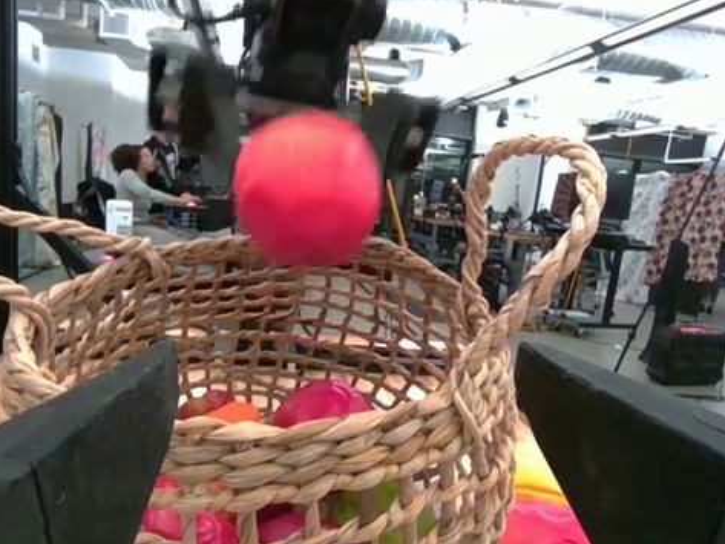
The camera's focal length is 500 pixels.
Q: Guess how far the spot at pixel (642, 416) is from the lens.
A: About 7.6 cm
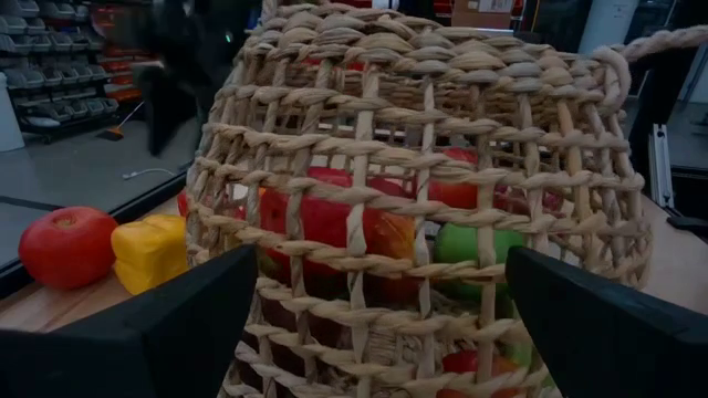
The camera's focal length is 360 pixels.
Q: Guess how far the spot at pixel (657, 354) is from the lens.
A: About 6.1 cm
